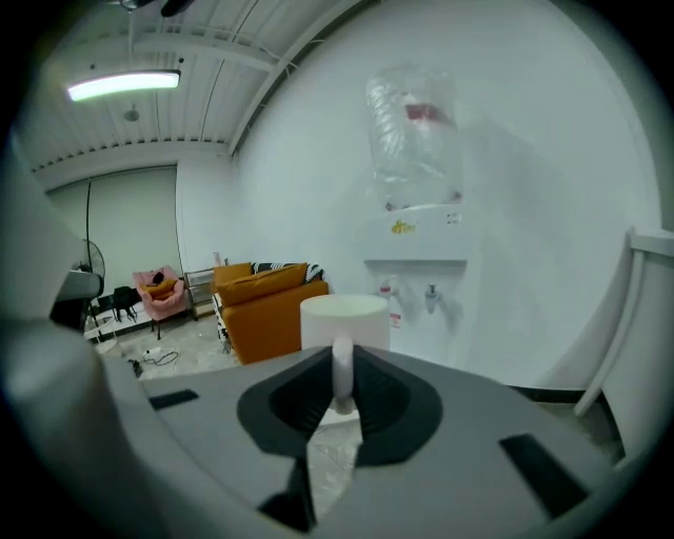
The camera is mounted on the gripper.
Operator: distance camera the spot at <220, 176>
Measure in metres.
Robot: Roughly 2.174 m from the viewpoint.
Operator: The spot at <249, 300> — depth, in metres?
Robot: It's about 0.771 m away.
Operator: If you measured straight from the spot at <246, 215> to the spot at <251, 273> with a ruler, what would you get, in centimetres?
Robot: That's roughly 85.0 cm.
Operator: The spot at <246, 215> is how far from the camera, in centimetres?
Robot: I'd estimate 205.8 cm.
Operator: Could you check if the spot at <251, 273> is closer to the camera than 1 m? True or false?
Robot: False
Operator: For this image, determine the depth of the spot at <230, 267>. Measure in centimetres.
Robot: That's 191.9 cm.
